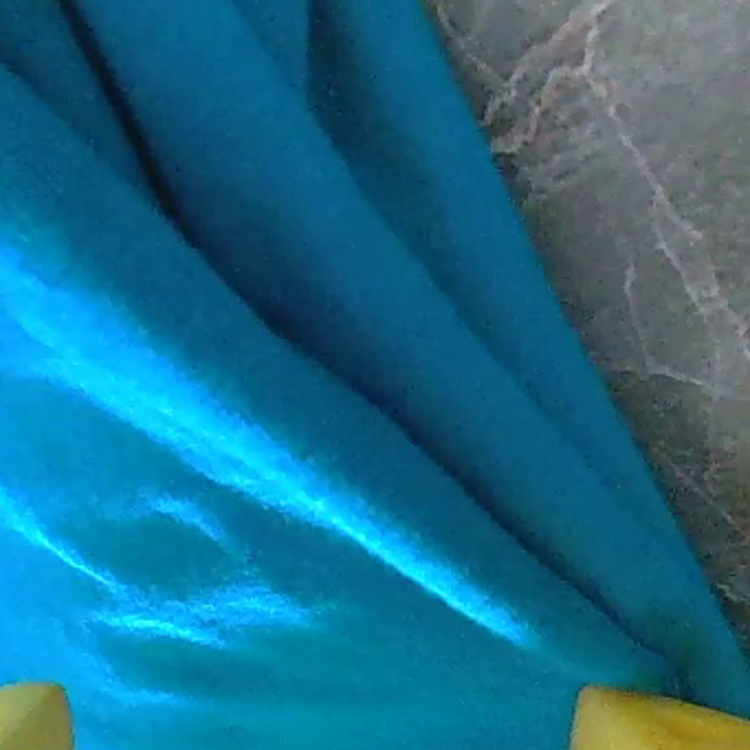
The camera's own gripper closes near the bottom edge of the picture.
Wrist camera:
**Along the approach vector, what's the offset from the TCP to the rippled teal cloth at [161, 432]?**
About 0.7in.

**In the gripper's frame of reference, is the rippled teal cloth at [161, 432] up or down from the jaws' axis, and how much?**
Up: 1.0in.

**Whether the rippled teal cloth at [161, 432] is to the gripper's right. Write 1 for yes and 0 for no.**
0

